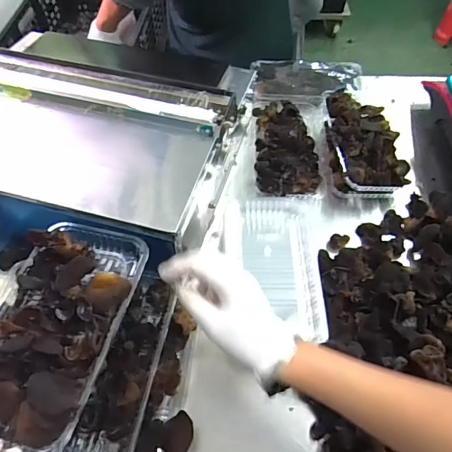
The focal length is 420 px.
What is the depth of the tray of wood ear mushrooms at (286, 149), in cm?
76.4
